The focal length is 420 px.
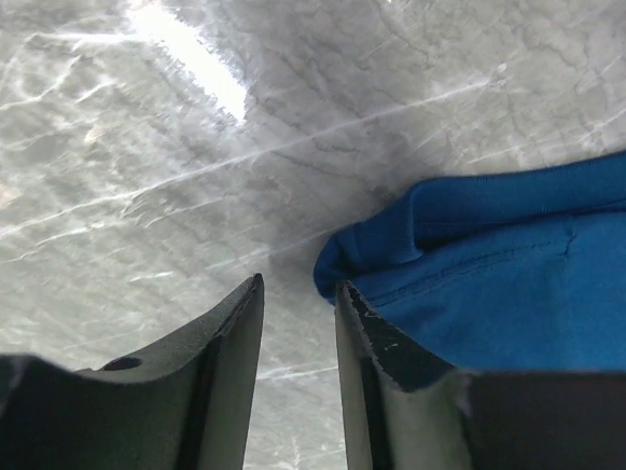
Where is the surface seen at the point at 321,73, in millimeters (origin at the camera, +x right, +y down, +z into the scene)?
(3, -48, 127)

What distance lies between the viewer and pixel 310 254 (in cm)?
16.1

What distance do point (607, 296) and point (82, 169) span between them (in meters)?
0.20

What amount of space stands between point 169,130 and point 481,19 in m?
0.10

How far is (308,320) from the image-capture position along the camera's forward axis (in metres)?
0.18

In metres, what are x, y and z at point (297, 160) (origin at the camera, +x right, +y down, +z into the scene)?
(-0.005, -0.025, 0.141)

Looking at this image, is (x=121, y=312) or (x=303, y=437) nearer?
(x=121, y=312)

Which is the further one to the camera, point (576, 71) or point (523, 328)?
point (523, 328)

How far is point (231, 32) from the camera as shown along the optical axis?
0.12 meters

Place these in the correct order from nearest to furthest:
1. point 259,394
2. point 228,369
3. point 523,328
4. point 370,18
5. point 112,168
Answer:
point 228,369
point 370,18
point 112,168
point 523,328
point 259,394

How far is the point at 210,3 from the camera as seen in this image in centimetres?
11.8

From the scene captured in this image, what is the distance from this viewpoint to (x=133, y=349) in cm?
19.0

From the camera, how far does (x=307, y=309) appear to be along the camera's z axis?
175 millimetres

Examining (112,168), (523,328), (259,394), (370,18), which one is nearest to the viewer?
(370,18)

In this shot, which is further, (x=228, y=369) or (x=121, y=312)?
(x=121, y=312)

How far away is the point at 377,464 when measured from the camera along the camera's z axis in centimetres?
6.3

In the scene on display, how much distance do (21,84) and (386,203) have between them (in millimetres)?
124

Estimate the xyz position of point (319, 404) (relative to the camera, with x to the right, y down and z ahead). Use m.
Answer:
(0.003, 0.084, 0.206)

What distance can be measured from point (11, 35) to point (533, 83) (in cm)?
15.6

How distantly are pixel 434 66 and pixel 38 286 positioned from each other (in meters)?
0.17

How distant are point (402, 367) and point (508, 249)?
0.10m

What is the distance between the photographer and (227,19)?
12.0cm

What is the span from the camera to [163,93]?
13.1cm
